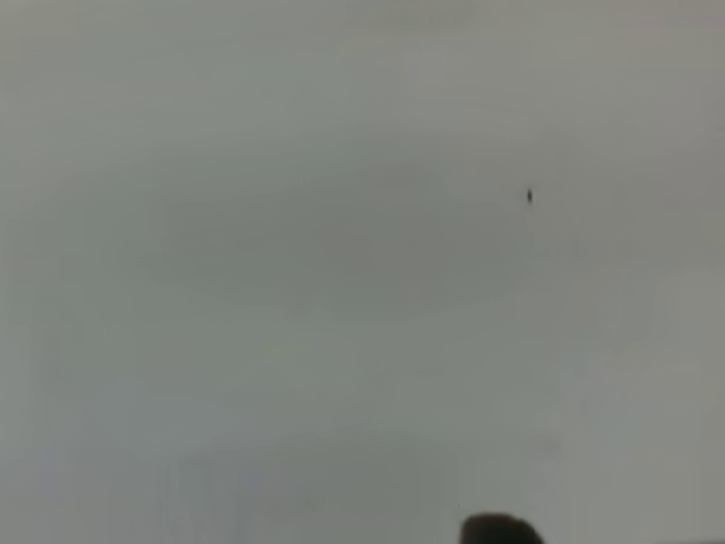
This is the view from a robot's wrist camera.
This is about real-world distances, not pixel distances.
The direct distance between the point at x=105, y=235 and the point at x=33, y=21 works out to 10.0 cm.
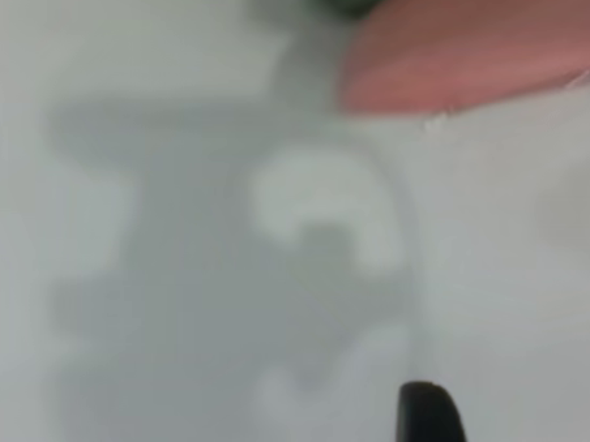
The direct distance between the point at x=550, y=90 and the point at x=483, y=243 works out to 7.4 cm.
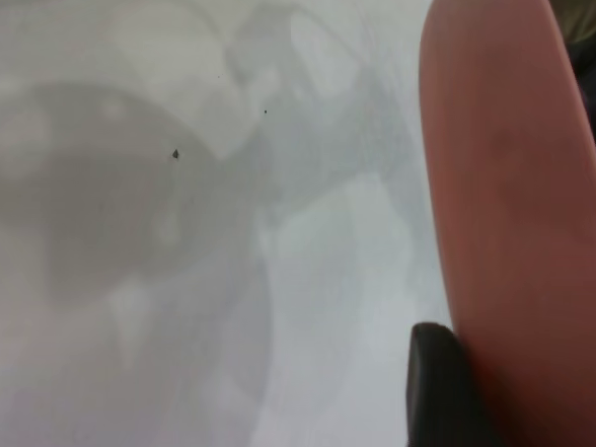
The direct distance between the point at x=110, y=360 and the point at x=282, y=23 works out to 23.8 cm.
